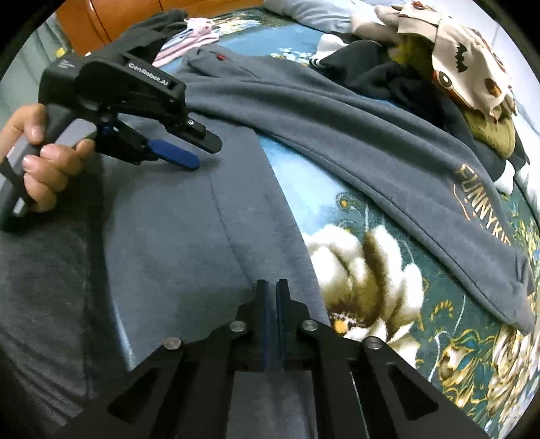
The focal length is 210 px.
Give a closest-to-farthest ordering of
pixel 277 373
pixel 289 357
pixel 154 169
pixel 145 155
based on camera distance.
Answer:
1. pixel 289 357
2. pixel 277 373
3. pixel 145 155
4. pixel 154 169

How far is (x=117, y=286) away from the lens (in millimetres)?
129

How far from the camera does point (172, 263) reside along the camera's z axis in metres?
0.135

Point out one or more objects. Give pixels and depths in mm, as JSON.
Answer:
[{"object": "blue floral cover", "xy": [371, 277], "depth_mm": 124}]

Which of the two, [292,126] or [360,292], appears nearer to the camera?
[360,292]

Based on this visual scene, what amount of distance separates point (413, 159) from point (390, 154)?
2.4 cm

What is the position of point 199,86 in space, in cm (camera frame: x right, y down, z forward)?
(-8.5, -17.5, 19.7)

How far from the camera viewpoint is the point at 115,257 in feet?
0.450

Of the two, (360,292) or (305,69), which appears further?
(305,69)

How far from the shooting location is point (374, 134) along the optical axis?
157 millimetres

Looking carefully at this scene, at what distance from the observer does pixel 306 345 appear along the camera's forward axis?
74 millimetres

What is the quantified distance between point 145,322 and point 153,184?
0.115m

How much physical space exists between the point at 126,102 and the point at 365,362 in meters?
0.176

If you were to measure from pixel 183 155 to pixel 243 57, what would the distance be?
0.638ft

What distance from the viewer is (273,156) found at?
0.560 ft

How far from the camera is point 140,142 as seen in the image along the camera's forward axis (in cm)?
11.7

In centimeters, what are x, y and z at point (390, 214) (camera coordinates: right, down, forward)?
(9.6, -1.3, 14.4)

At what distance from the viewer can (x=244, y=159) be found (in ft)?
0.549
